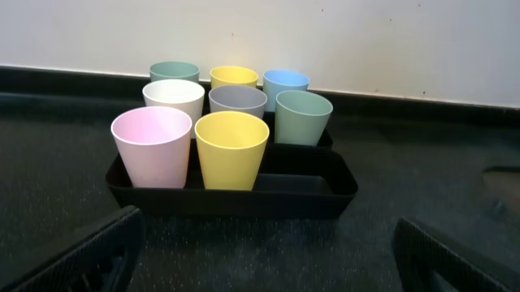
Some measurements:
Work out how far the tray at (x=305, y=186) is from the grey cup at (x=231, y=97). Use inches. I get 6.2 inches.
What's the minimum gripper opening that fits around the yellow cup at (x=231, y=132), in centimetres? About 6.3 centimetres, judging by the image.
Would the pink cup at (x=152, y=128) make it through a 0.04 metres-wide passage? No.
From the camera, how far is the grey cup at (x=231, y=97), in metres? 0.368 metres or so.
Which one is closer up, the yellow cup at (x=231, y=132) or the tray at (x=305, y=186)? It looks like the yellow cup is nearer.
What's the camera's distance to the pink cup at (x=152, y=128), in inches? I'd say 11.4 inches.
